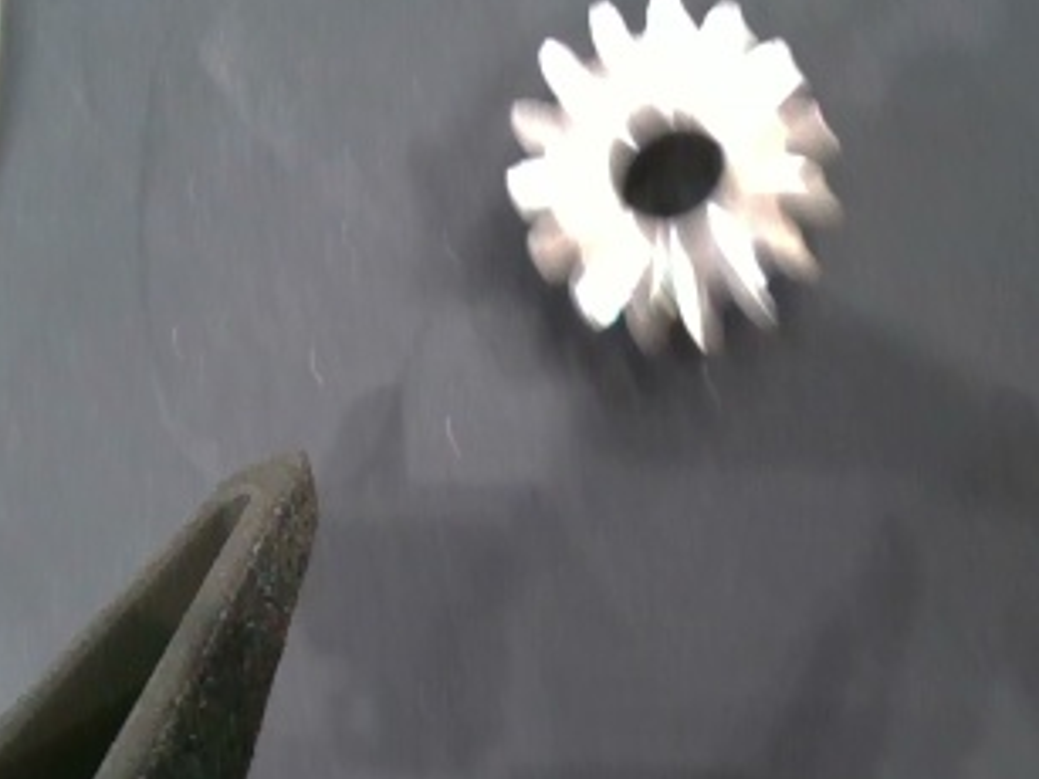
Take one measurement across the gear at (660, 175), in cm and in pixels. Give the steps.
Real size ≈ 4.2 cm
Opposite edges: (528, 242), (810, 101)
Apparent size = √((810 − 528)² + (242 − 101)²) = 315 px
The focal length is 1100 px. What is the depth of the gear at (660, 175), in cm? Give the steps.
Depth = focal length × real size ÷ apparent size = 1100 × 4.2 ÷ 315 = 14.7 cm
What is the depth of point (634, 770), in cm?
20.0
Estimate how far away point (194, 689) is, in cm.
8.9
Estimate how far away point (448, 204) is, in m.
0.170
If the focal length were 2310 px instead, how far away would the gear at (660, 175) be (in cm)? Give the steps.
Depth = focal length × real size ÷ apparent size = 2310 × 4.2 ÷ 315 = 30.8 cm
